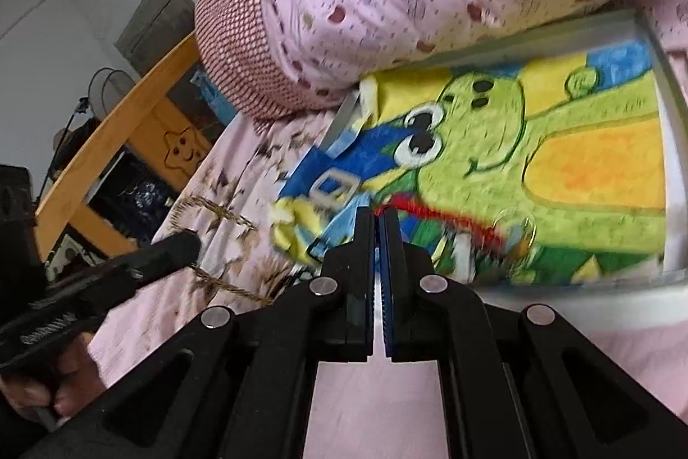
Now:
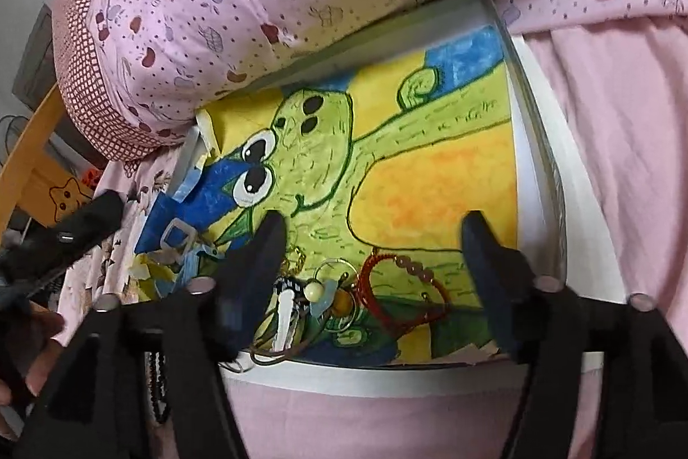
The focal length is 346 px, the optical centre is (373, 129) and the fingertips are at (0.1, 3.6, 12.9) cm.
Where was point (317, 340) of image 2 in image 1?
[492, 279]
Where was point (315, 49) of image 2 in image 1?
[501, 35]
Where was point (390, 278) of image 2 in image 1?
[562, 228]
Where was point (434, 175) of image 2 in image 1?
[599, 150]
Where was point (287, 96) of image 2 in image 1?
[456, 76]
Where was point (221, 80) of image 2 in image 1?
[408, 47]
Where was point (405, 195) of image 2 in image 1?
[575, 164]
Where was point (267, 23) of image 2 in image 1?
[473, 2]
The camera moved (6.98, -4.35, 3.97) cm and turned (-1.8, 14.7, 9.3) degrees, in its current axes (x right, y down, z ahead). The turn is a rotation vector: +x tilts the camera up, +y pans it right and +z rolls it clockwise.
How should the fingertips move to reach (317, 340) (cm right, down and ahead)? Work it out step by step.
Match in image 1: (492, 279)
Lens distortion: too large to triangulate
Depth by eye ≈ 16.7 cm
Right of the camera ≈ -3.2 cm
Down from the camera ≈ 11.9 cm
Offset = (right, down, depth) - fingertips = (-3.2, 11.9, 16.7) - (0.1, 3.6, 12.9) = (-3.3, 8.3, 3.8) cm
Between the fingers? no
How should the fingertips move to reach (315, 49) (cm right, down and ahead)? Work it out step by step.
Match in image 1: (501, 35)
Lens distortion: too large to triangulate
Depth by eye ≈ 26.0 cm
Right of the camera ≈ -4.5 cm
Down from the camera ≈ -6.2 cm
Offset = (right, down, depth) - fingertips = (-4.5, -6.2, 26.0) - (0.1, 3.6, 12.9) = (-4.6, -9.8, 13.1) cm
Between the fingers? no
